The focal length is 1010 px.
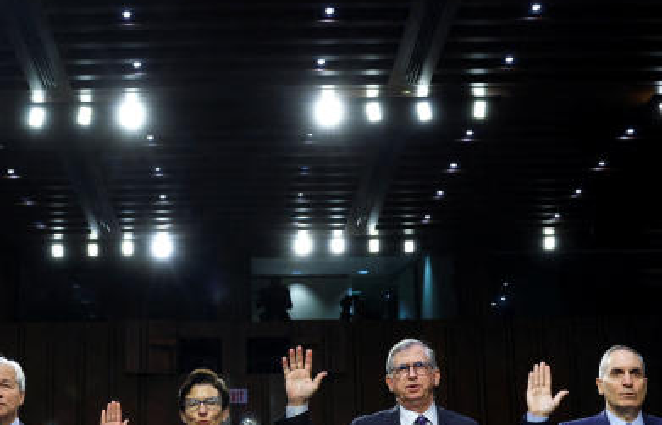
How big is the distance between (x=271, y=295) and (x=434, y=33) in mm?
5453

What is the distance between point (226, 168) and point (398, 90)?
7.37ft

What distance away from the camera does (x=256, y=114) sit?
349 inches

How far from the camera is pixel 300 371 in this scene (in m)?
3.11

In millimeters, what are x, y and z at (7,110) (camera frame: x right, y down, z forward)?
(-2771, -873, 8511)

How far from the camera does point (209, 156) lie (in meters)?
9.70

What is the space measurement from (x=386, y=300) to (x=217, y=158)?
3.76m

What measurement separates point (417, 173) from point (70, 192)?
3575mm

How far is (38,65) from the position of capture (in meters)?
7.95

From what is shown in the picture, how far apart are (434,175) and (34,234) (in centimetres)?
478

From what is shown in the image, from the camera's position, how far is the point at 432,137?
934 cm

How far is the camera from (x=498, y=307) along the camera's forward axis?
12469mm

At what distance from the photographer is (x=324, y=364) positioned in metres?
11.9

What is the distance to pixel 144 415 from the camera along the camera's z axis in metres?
11.6

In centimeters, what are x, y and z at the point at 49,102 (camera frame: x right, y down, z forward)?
(-240, -94, 852)

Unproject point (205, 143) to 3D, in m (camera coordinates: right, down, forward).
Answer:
(-1.17, -0.64, 9.39)

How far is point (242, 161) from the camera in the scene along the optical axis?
9.92 meters

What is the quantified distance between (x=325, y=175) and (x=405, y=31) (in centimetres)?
277
